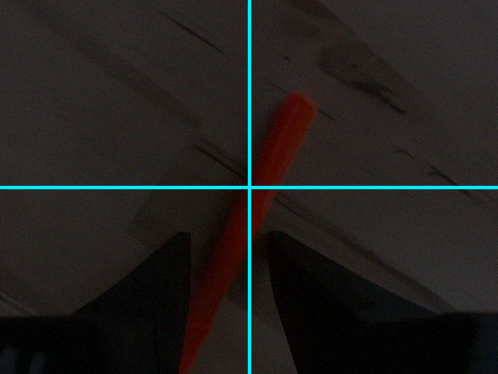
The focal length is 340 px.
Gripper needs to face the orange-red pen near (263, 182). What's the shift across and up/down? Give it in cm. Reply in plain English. Roughly 0.7 cm right and 2.2 cm up.
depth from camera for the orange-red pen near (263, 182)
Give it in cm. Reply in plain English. Roughly 9.8 cm.
